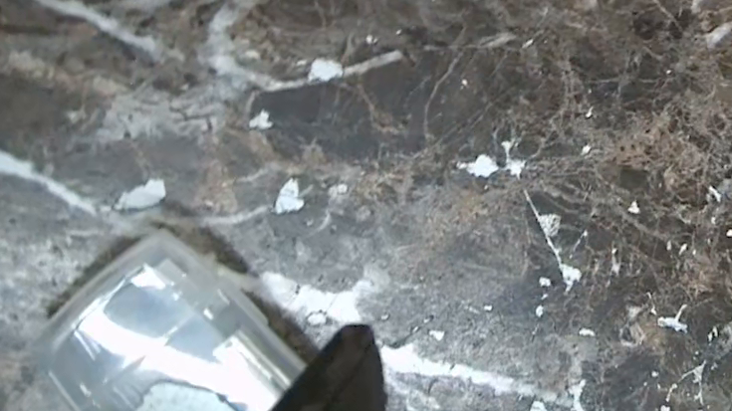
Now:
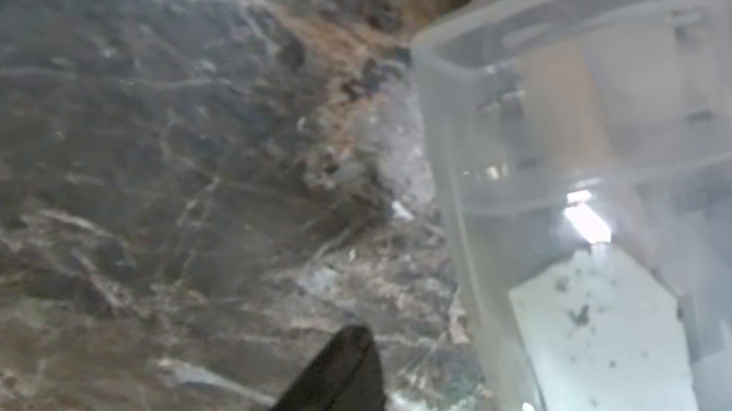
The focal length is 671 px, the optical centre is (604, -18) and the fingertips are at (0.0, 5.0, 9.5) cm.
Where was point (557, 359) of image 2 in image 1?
out of view
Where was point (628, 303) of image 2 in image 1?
[189, 408]
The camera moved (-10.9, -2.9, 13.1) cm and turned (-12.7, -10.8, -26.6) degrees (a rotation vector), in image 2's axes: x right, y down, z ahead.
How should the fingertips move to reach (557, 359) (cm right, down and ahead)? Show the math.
Same point in image 1: out of view, so can't triangulate
Depth ≈ 9.3 cm
Right of the camera ≈ -0.6 cm
Down from the camera ≈ 4.9 cm
Offset = (right, down, depth) - fingertips = (-0.6, 4.9, 9.3) - (0.0, 5.0, 9.5) = (-0.6, -0.1, -0.2) cm
Between the fingers? yes
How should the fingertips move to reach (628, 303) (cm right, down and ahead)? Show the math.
Same point in image 1: (189, 408)
Lens distortion: small
Corrected for the turn = (189, 408) rotated by (12.7, 10.8, 26.6) degrees = (279, 38)
Shift in x = 279 - 628 = -349 px
Pixels from centre = 279 - 604 = -325 px
Depth = (focal length · move right - pixels from centre · move ahead) / shift = (671 · (-10.9) - (-325) · 13.1) / (-349) = (-7313.9 - (-4257.5)) / (-349) = -3056.4 / (-349) = 8.8 cm
Right of the camera ≈ 0.3 cm
Down from the camera ≈ 3.9 cm
Offset = (right, down, depth) - fingertips = (0.3, 3.9, 8.8) - (0.0, 5.0, 9.5) = (0.3, -1.1, -0.7) cm
Between the fingers? maybe
